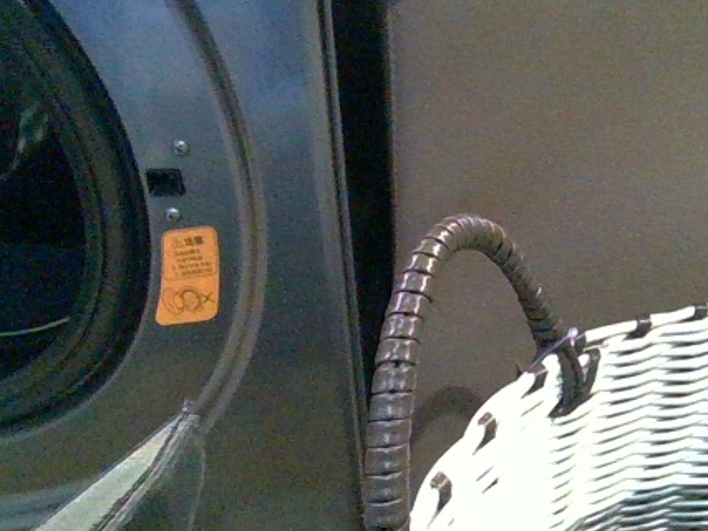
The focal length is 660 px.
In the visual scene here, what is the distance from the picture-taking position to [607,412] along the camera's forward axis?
0.300 meters

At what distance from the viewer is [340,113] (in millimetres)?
340

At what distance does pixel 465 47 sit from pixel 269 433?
26.0 centimetres

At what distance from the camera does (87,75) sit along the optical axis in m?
0.325

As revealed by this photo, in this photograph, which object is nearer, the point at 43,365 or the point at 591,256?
the point at 591,256

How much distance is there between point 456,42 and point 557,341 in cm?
15.1

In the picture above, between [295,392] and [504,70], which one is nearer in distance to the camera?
[504,70]

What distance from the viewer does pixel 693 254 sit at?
354 millimetres

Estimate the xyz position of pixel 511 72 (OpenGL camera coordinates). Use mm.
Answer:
(77, 94, -317)

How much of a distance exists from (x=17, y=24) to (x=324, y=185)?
6.23 inches

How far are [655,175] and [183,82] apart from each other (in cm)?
24.1

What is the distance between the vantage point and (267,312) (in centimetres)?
37.8

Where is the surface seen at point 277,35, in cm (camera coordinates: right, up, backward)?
(-3.4, 10.3, -30.1)

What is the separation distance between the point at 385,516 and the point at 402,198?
0.740ft

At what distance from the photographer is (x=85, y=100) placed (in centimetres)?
33.3

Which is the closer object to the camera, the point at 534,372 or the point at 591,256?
the point at 534,372

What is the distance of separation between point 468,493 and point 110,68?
0.250m

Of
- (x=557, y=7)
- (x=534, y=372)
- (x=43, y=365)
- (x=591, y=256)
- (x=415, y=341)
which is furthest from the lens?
(x=43, y=365)

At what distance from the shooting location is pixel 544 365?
0.257 metres

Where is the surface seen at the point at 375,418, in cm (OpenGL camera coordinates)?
(0.6, -3.9, -16.7)

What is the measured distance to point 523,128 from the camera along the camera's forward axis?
33.0cm

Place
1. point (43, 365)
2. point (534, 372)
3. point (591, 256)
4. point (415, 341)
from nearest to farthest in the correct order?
point (415, 341) → point (534, 372) → point (591, 256) → point (43, 365)

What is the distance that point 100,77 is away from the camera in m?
0.324
